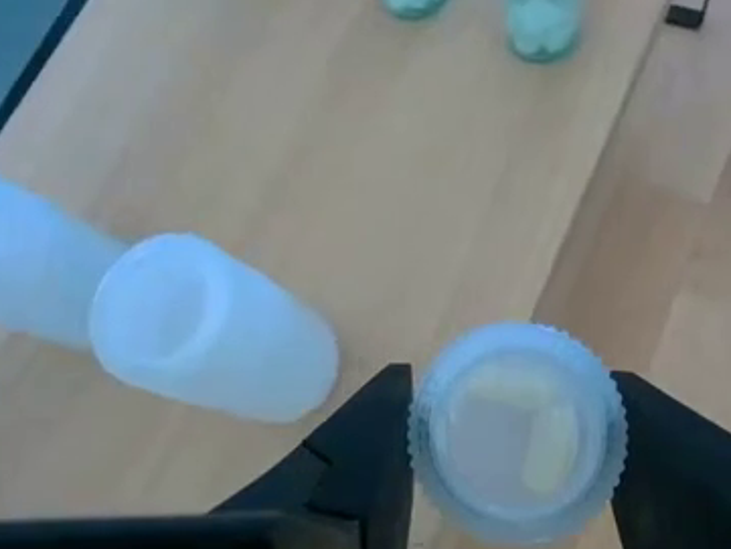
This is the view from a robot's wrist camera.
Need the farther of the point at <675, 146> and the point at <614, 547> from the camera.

point at <675, 146>

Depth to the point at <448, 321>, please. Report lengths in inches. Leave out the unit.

7.0

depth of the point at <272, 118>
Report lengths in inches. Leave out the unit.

8.5

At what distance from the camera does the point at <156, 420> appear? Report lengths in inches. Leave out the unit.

7.7

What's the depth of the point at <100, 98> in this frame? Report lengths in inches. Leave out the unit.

9.4

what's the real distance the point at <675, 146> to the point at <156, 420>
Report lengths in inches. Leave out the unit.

10.9

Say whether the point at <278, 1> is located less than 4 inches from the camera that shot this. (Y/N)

N.

